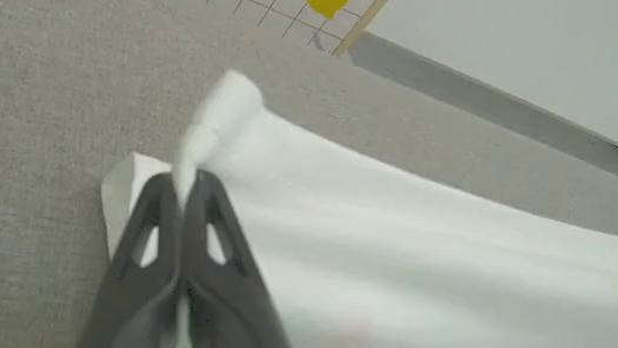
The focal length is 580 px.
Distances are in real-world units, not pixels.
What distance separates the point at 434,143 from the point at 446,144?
1.3 centimetres

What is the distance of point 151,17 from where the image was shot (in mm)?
334

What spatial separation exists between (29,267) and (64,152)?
5.8cm

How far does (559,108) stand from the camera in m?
1.513

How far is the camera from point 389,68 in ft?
4.403

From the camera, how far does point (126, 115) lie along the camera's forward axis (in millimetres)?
263

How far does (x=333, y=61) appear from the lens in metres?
0.437

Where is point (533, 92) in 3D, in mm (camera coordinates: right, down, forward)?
(493, -189, 1460)

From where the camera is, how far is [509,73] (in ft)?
4.590

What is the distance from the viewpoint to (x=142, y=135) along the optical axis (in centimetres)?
26.1

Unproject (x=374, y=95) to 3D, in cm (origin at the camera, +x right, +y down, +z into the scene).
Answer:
(4.3, -5.6, 42.9)

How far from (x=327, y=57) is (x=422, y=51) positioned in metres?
0.913

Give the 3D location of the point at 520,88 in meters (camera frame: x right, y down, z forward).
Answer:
(0.460, -0.195, 1.441)

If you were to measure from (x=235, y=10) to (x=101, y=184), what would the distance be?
75.9cm

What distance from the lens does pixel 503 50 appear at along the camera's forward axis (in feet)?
4.415

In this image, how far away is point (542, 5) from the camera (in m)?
1.269
